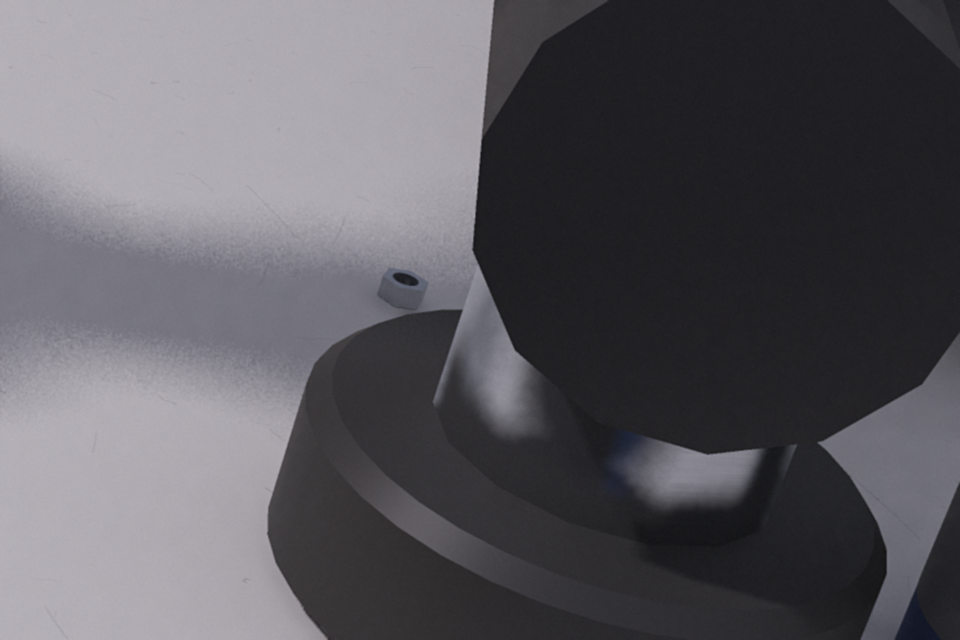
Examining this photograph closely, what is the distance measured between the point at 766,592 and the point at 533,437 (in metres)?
0.049

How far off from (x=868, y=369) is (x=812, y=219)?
0.029 meters

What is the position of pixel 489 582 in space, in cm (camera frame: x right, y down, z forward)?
(0.2, 4.4, 50.4)

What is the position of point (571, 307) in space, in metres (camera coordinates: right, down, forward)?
(0.015, -0.002, 0.490)

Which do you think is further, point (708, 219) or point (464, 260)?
point (464, 260)

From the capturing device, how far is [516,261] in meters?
0.487

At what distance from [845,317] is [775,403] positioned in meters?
0.019

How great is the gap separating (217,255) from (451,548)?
0.568 feet

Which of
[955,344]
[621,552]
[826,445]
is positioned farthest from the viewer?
[955,344]

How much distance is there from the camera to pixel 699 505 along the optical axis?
0.524 metres

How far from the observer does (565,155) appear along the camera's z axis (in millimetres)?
479

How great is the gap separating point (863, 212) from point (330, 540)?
114 millimetres

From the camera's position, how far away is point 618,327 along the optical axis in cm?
49.1

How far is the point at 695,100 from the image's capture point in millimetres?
474

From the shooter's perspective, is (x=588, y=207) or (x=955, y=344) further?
(x=955, y=344)

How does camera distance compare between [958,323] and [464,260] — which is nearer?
[958,323]

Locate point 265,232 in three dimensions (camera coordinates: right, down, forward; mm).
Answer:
(-49, -20, 682)

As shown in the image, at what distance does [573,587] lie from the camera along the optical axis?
50.4 cm

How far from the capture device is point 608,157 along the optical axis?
0.479 metres

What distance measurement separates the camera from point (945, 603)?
0.569m

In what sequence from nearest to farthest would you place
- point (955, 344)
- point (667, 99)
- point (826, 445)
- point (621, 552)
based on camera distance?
point (667, 99)
point (621, 552)
point (826, 445)
point (955, 344)

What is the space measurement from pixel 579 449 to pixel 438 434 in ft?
0.106

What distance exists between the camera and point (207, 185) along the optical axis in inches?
27.41
